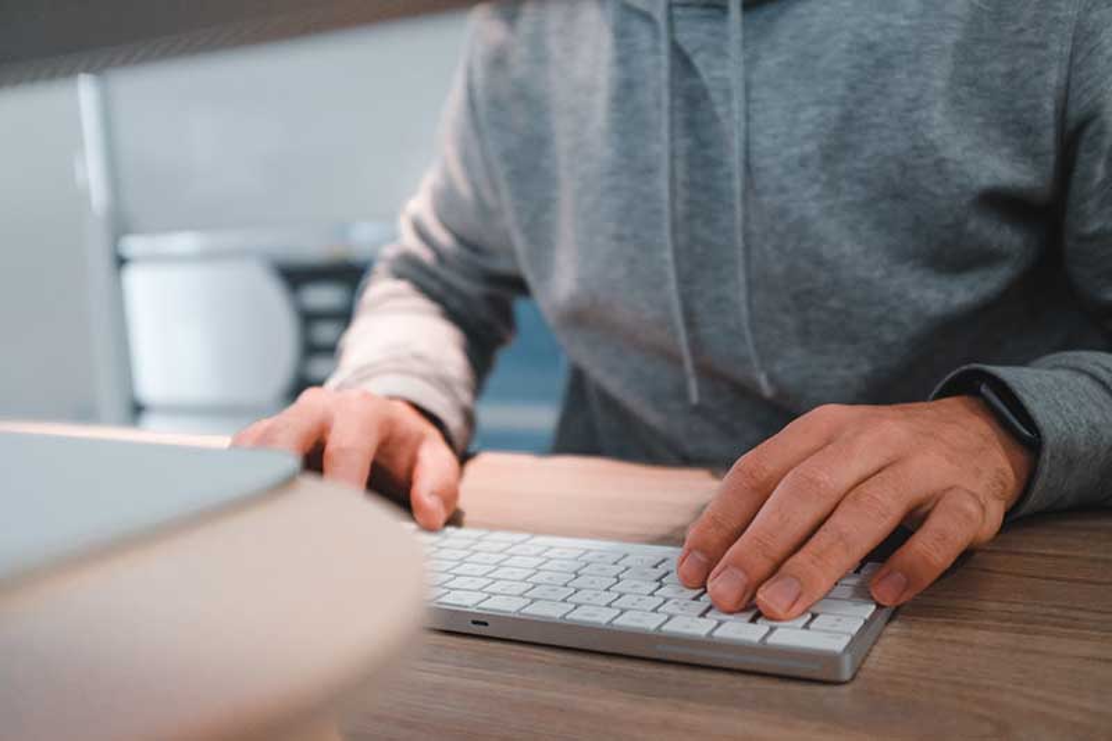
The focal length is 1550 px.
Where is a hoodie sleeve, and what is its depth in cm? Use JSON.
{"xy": [439, 281], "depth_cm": 97.0}
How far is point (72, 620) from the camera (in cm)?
37.1
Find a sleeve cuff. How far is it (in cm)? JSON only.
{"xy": [420, 399], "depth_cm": 79.3}
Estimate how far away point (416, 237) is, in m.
0.992
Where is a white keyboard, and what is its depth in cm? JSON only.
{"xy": [635, 606], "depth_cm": 55.5}
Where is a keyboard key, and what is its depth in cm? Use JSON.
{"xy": [808, 640], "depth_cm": 52.2}
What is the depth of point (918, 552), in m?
0.565
